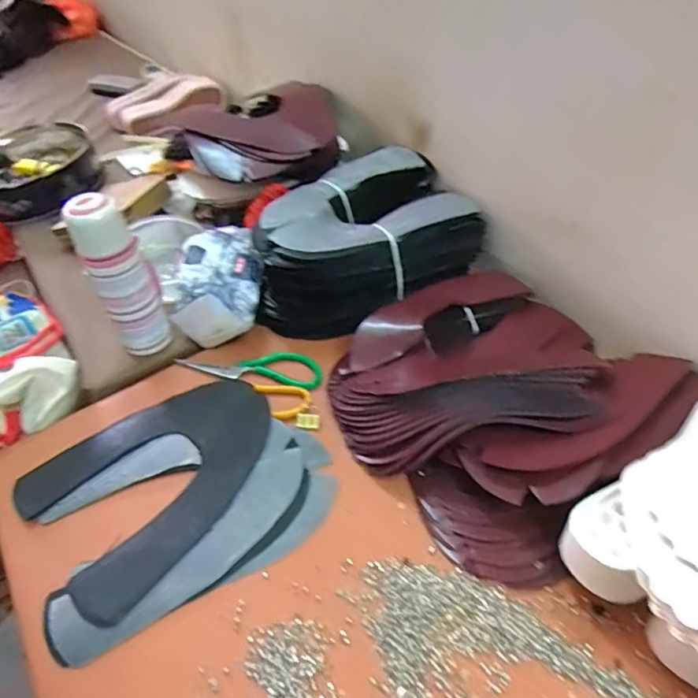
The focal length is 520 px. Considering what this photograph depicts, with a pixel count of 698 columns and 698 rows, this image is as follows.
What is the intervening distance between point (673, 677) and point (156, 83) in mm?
1297

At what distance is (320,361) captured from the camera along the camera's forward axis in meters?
0.685

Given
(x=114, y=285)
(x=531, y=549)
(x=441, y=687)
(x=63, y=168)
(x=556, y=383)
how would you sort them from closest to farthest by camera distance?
(x=441, y=687) → (x=531, y=549) → (x=556, y=383) → (x=114, y=285) → (x=63, y=168)

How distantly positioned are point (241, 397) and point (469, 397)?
26.7 cm

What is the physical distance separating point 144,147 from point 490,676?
1.068 metres

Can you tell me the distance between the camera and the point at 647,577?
0.378 meters

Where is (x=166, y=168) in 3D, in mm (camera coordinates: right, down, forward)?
(-321, -319, 920)

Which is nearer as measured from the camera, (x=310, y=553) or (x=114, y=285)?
(x=310, y=553)

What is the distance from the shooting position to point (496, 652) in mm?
444

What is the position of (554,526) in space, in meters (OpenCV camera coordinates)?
(0.196, 0.170, 0.498)

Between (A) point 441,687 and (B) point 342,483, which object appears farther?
(B) point 342,483

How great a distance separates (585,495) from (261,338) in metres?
0.433

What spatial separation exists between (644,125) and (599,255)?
14.9cm

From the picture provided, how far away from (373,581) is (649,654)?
0.238 m

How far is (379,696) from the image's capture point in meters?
0.426

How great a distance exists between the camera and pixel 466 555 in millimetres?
495

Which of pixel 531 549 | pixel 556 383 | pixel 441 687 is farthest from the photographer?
pixel 556 383

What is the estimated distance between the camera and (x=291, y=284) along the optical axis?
0.677m

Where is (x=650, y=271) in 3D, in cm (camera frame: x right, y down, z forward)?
(35.5, -9.1, 61.5)

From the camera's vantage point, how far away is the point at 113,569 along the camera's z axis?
50.6 centimetres

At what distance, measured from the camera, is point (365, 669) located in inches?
17.39

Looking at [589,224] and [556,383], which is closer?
[556,383]

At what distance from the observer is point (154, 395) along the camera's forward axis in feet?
2.161
